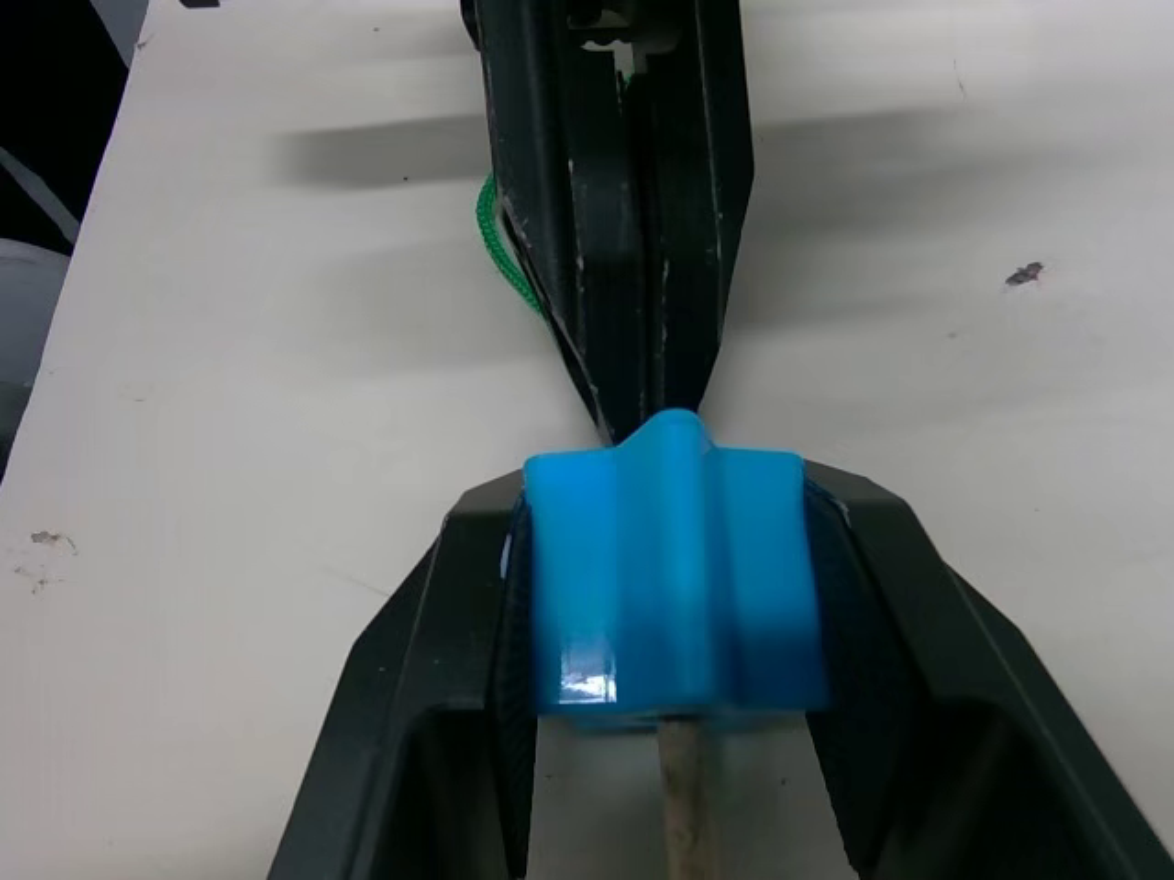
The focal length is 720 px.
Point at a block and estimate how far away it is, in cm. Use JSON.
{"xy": [668, 576], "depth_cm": 7.1}
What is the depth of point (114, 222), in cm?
13.3
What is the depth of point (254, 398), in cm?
11.3
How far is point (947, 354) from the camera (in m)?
0.112
